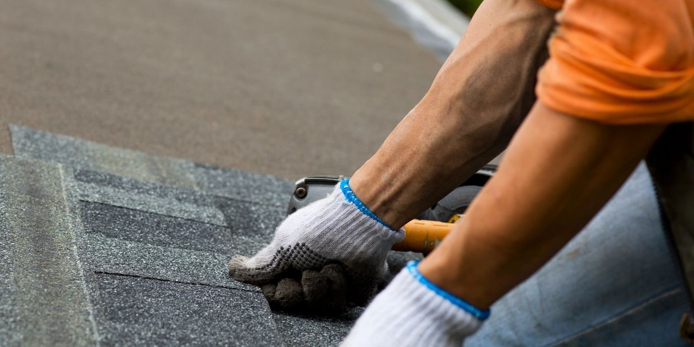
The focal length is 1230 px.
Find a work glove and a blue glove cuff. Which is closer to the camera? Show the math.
Work glove: pixel (322, 257), depth ≈ 128.5 cm
Blue glove cuff: pixel (445, 294), depth ≈ 103.5 cm
Compare the depths: 103.5 < 128.5
Closer to the camera: blue glove cuff
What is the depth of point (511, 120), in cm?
121.8
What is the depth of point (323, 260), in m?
1.289
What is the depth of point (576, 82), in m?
0.970
